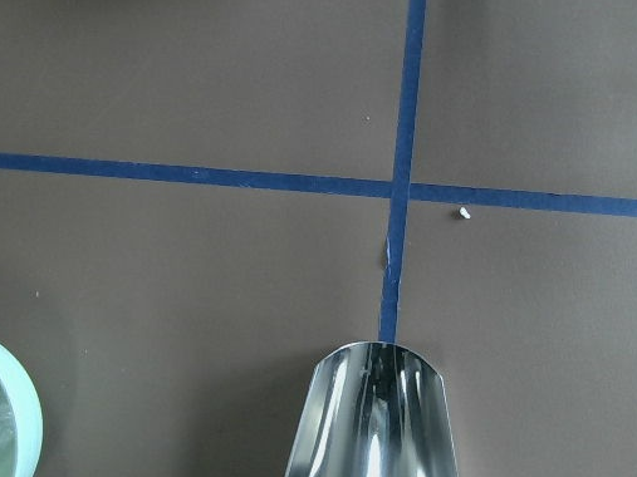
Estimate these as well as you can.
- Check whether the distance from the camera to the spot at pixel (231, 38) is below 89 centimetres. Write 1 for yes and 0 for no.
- 1
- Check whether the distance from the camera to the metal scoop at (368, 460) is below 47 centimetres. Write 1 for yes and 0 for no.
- 1
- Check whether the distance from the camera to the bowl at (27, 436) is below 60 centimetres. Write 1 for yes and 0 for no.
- 1
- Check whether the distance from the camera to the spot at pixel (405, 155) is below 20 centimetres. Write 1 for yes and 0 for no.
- 0
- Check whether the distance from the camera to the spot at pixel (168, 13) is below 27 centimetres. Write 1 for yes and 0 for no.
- 0
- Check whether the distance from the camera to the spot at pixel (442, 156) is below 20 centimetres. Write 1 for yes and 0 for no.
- 0
